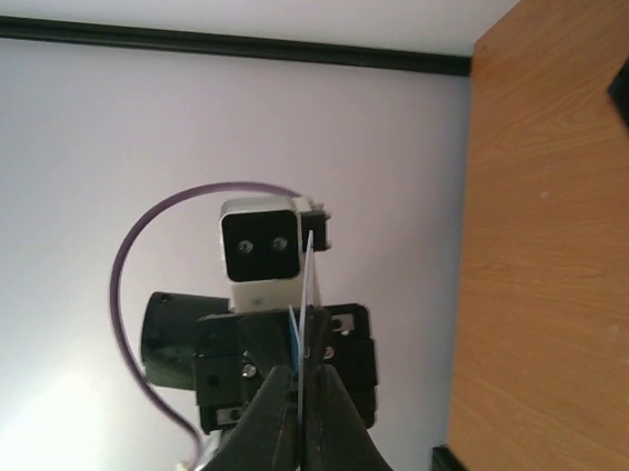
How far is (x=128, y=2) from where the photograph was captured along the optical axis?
26.77 inches

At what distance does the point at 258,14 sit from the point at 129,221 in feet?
1.392

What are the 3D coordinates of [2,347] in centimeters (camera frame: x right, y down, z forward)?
(-56.7, 20.3, 76.6)

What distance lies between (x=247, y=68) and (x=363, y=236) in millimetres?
380

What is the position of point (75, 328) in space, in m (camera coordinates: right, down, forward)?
(-0.438, 0.170, 0.777)

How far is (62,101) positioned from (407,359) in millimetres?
798

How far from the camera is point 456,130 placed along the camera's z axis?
83.7cm

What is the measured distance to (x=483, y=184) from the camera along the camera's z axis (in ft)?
2.273

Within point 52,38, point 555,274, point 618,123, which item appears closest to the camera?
point 618,123

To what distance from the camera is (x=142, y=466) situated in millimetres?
794

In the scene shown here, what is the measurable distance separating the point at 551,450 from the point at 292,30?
724 mm

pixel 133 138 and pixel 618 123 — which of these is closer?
pixel 618 123

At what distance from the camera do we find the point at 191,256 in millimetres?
794

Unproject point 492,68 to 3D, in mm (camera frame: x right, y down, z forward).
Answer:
(281, -264, 688)

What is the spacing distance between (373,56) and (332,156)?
0.199 m

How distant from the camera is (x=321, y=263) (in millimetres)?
818

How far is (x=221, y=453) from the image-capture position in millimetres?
57

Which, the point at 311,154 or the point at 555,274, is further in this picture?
the point at 311,154

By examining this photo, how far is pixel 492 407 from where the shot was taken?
62.6 centimetres

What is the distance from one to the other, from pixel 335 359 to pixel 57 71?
798mm

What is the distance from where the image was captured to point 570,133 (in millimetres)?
499

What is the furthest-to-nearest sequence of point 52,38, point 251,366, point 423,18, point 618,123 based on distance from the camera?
point 52,38 → point 423,18 → point 618,123 → point 251,366
